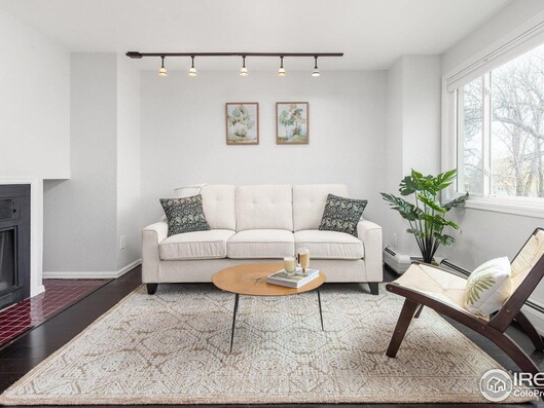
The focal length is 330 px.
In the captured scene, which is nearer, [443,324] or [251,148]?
[443,324]

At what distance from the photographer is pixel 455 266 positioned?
10.7ft

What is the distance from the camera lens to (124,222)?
3704 mm

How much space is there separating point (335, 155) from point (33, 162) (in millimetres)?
3156

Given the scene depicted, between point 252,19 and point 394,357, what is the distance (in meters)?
2.72

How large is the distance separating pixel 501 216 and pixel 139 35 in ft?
11.6

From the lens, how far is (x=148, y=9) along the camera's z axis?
2.61 meters

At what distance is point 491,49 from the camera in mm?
2690

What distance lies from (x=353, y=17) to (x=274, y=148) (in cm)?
173

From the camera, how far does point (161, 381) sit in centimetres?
165

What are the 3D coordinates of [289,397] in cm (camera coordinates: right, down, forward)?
(8, 89, 151)

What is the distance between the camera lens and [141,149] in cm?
407

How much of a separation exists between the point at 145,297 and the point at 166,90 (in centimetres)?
251

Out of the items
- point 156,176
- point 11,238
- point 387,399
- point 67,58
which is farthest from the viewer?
point 156,176

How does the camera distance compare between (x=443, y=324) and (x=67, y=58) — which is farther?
(x=67, y=58)

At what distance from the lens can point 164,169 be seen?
408 centimetres

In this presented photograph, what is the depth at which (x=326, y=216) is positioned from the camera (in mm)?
3402

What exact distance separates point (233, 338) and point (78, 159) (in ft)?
8.70

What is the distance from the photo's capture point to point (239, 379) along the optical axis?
5.42ft

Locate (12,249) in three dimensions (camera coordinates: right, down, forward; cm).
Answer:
(-221, 39, 282)

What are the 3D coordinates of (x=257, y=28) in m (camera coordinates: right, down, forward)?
(-0.13, -1.57, 2.90)

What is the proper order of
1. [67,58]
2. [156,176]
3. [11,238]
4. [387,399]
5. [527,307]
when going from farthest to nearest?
1. [156,176]
2. [67,58]
3. [11,238]
4. [527,307]
5. [387,399]

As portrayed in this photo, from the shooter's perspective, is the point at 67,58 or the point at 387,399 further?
the point at 67,58
